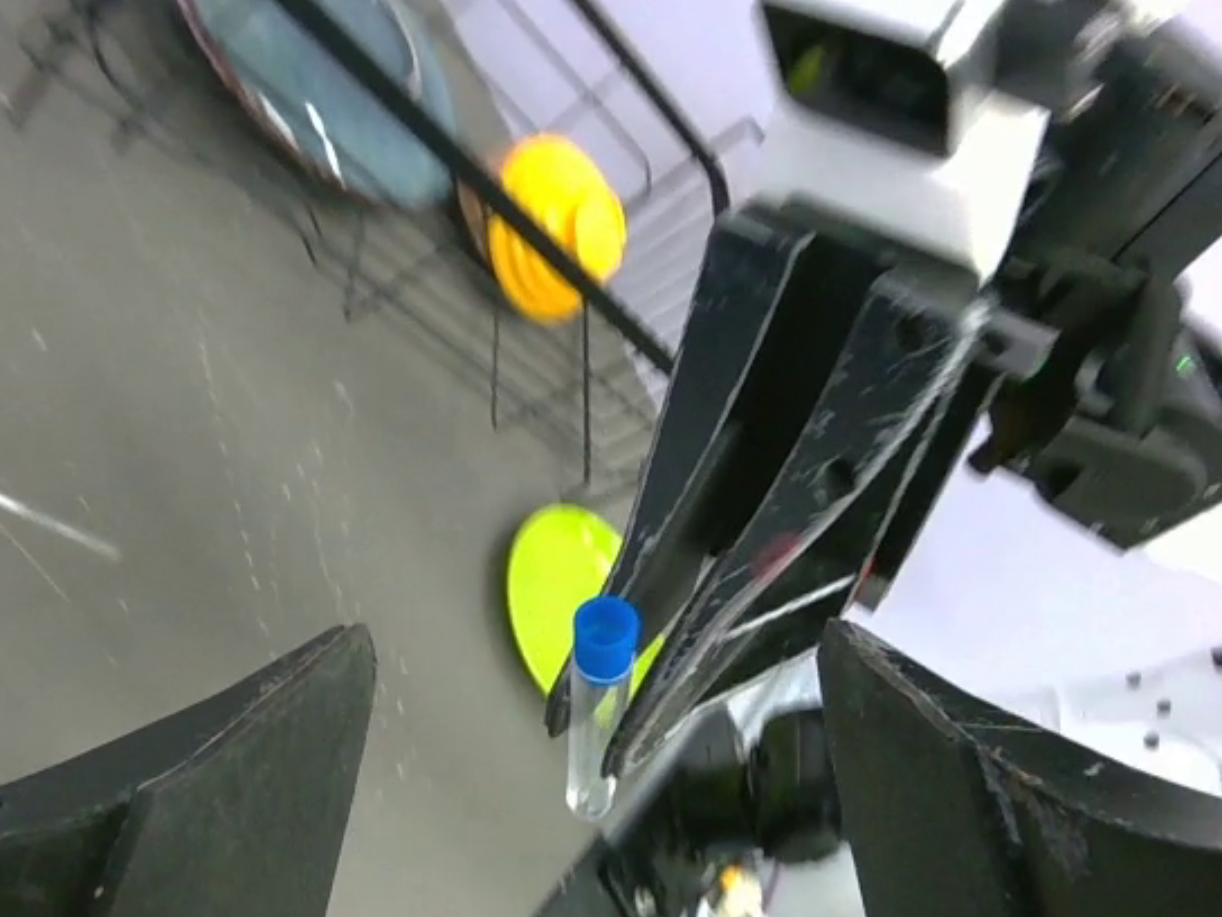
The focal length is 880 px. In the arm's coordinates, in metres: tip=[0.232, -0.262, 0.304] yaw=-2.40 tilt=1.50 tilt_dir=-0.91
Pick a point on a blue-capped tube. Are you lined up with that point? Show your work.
Blue-capped tube: at (607, 621)
Going straight down, the gripper lands at: (19, 890)
Error right in the image: about 0.014 m
Error up in the image: about 0.014 m
Image right, in the arm's axes = (cos(yaw), sin(yaw)) = (cos(-2.40), sin(-2.40)) = (-0.737, -0.675)
Image up, in the arm's axes = (-sin(yaw), cos(yaw)) = (0.675, -0.737)
Move = error right * image right + error up * image up = 0.014 * (-0.737, -0.675) + 0.014 * (0.675, -0.737) = (-0.001, -0.020) m
Goal = tip + move = (0.232, -0.262) + (-0.001, -0.020) = (0.231, -0.282) m
Length of the move = sqrt((-0.001)^2 + (-0.020)^2) = 0.02002 m
Lined up (within 0.02 m)? 0.02002 >= 0.02, so no
